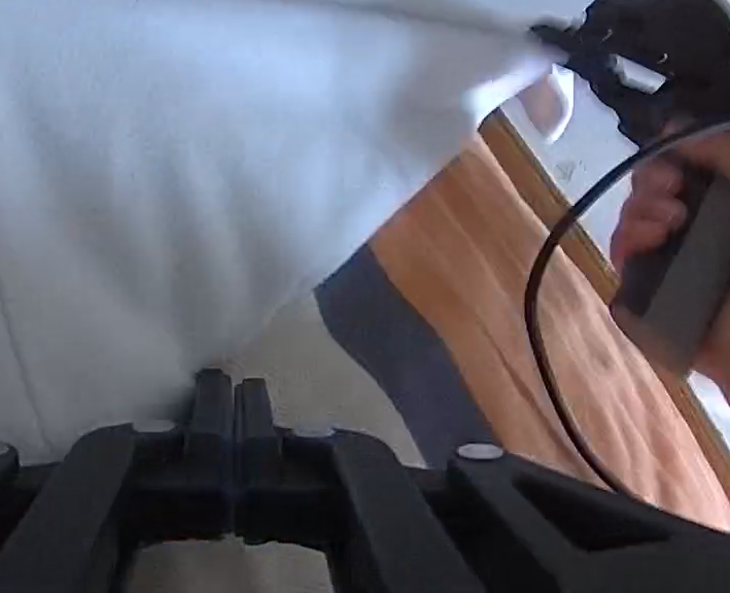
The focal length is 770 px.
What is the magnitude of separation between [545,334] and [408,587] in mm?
222

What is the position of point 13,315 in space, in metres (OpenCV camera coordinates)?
(-0.060, 0.004, 0.123)

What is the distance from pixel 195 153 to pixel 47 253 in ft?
0.175

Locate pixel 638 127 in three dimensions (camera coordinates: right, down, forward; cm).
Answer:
(12.8, -7.3, 33.0)

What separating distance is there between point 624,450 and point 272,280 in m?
0.174

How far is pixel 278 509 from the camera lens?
103 millimetres

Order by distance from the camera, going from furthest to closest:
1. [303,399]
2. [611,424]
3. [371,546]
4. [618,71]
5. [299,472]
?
[618,71]
[611,424]
[303,399]
[299,472]
[371,546]

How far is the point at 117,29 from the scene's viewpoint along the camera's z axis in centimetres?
17.4

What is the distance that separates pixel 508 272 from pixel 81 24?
0.179m

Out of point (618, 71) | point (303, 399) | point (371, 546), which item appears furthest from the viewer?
point (618, 71)

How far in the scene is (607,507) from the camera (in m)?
0.088

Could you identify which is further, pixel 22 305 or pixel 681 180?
pixel 681 180

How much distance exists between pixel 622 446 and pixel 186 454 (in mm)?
220

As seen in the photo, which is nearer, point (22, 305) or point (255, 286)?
point (22, 305)

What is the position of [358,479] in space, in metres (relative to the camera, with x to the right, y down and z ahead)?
(0.000, 0.023, 0.094)

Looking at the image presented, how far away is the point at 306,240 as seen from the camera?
191mm

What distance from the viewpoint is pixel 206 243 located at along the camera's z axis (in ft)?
0.553

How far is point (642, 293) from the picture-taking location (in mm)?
282

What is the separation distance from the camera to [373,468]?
0.322 ft

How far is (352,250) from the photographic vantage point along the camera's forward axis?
20.2 cm

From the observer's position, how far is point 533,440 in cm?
23.7

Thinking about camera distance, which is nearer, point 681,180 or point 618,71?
point 681,180

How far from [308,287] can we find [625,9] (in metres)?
0.229
